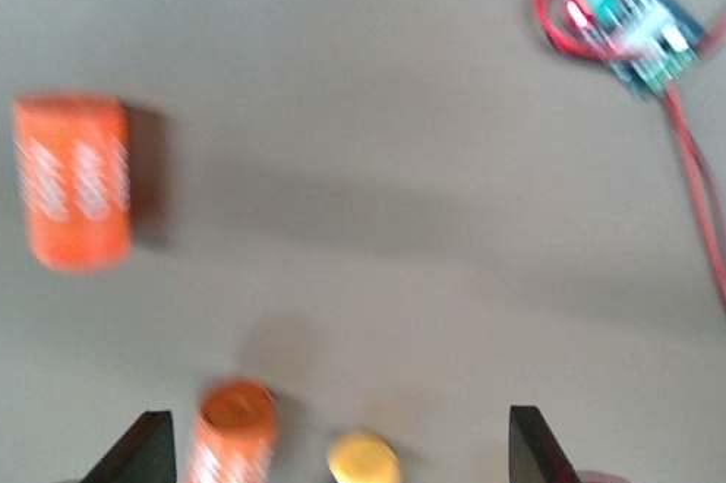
true length of the orange cylinder at pixel (x=69, y=130) (mm): 90
closer to camera (the small circuit board vs the orange cylinder at pixel (x=69, y=130)): small circuit board
